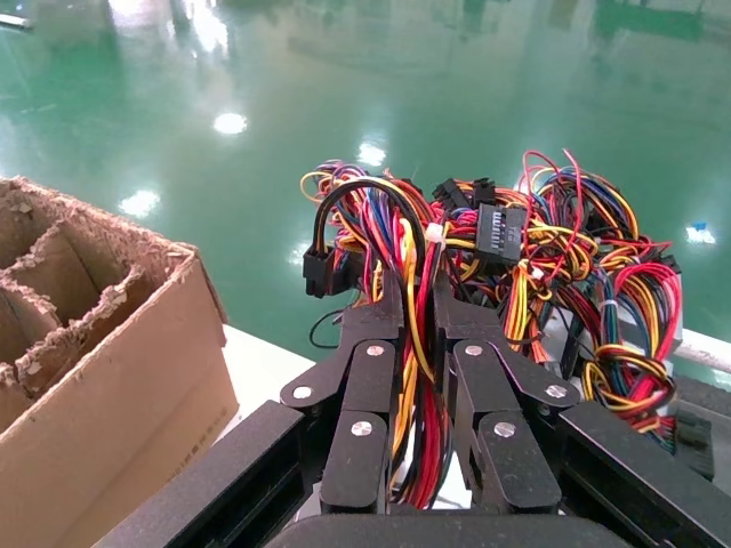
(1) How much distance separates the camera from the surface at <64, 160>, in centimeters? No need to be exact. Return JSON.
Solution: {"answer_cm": 219}
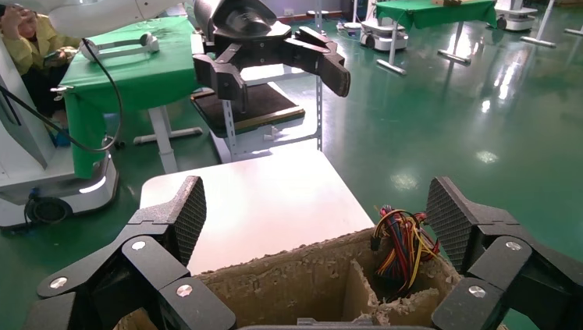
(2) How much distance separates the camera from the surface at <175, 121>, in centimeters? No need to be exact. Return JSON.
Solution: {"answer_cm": 285}
